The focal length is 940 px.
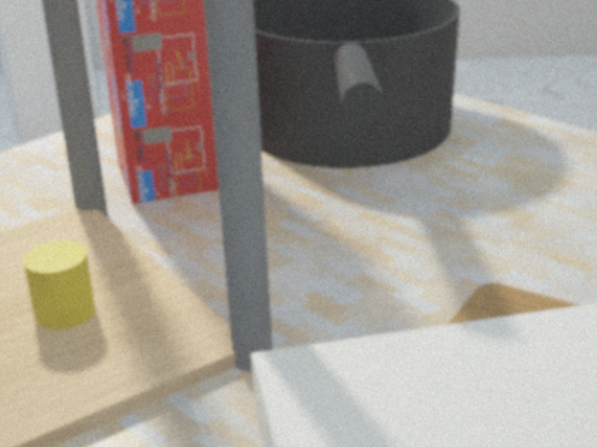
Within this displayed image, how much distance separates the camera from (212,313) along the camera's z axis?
50.5 cm

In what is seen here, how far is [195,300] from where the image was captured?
1.698 ft

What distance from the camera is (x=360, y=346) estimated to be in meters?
0.429

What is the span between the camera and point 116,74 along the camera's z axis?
597 mm

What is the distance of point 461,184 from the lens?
25.66 inches
